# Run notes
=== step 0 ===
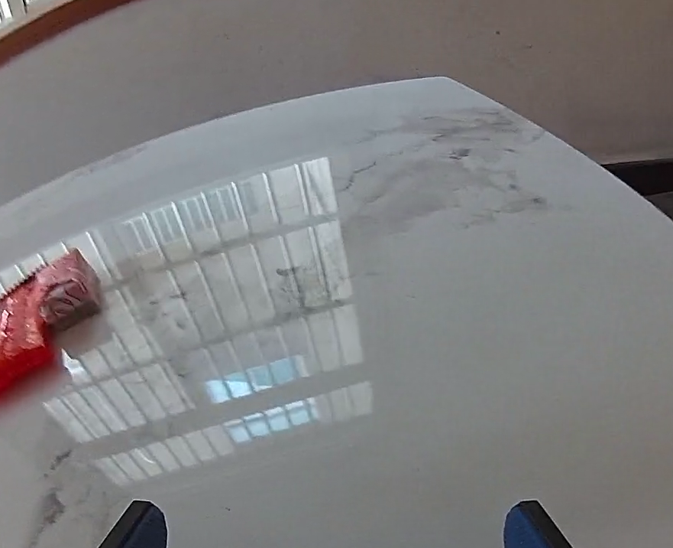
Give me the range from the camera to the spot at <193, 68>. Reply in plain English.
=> Its depth is about 98.4 cm.
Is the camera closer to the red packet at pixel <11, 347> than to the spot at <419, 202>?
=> yep
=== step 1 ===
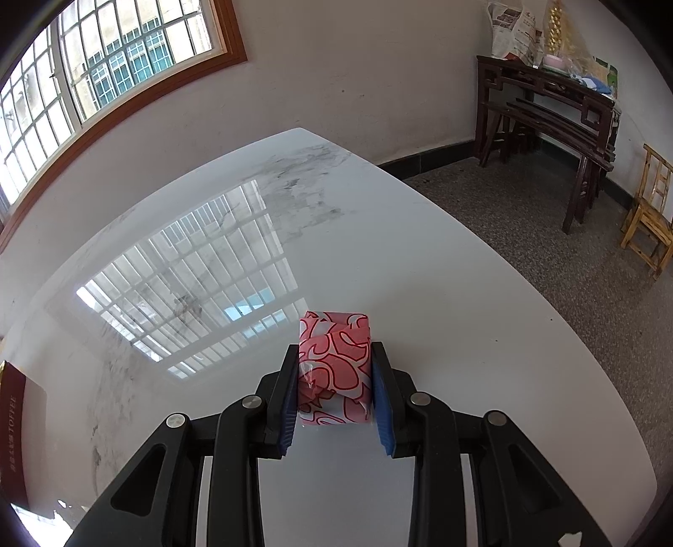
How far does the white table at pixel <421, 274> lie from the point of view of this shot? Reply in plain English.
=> About 15.8 cm from the camera.
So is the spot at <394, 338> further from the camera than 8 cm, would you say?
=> yep
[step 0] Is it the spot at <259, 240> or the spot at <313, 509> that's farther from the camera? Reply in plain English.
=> The farther one is the spot at <259, 240>.
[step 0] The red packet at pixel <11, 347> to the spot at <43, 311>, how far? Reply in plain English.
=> 2.7 cm or so.
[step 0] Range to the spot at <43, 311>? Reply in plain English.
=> Maybe 22.0 cm.
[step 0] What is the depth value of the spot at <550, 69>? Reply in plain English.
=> The spot at <550, 69> sits about 116.9 cm away.
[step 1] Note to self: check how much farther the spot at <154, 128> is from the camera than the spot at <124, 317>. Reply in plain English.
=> by 48.0 cm
